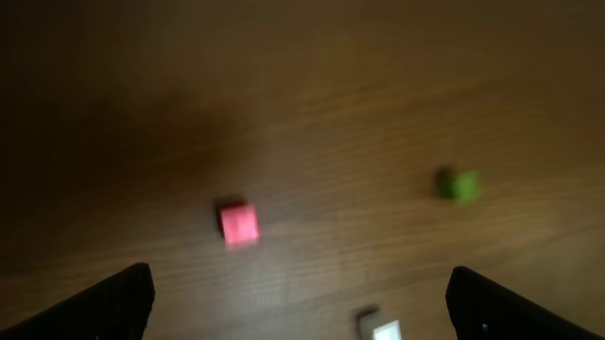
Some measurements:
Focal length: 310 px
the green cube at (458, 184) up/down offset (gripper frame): down by 8.9 cm
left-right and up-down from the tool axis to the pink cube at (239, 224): left by 5.3 cm, down by 8.1 cm
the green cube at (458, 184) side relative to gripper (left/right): right
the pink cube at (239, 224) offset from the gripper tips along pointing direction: 14.0 cm
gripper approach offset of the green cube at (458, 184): 23.0 cm
